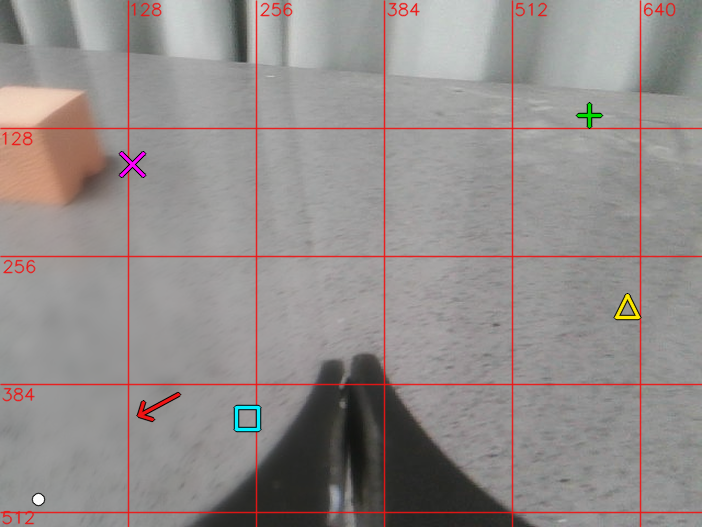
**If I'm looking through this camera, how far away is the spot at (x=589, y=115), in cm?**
54.1

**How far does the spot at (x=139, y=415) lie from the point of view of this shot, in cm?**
23.3

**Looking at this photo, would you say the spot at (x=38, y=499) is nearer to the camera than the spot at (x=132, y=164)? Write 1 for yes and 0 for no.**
1

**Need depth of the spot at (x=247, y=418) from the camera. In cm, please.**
23.4

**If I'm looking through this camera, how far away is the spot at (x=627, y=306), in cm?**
30.4

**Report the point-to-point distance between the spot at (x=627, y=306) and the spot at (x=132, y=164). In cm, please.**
35.9

